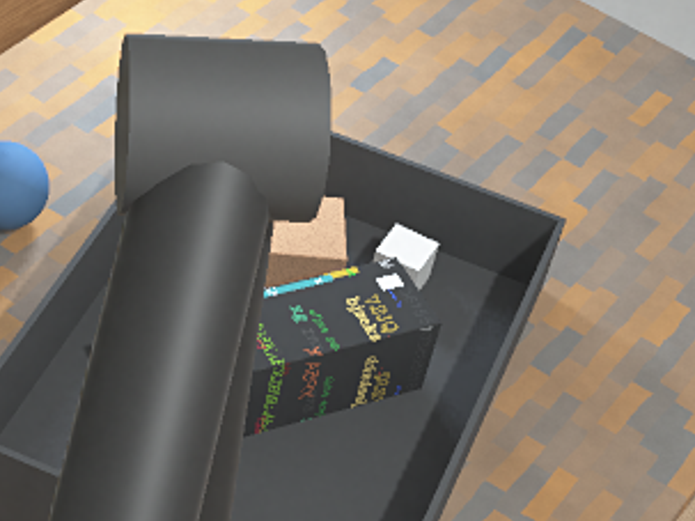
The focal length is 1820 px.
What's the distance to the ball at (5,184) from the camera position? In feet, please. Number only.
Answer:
4.3
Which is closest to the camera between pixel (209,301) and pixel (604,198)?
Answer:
pixel (209,301)
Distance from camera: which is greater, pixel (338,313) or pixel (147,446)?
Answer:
pixel (338,313)
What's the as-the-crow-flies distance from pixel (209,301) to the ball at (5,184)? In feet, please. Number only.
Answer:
2.2
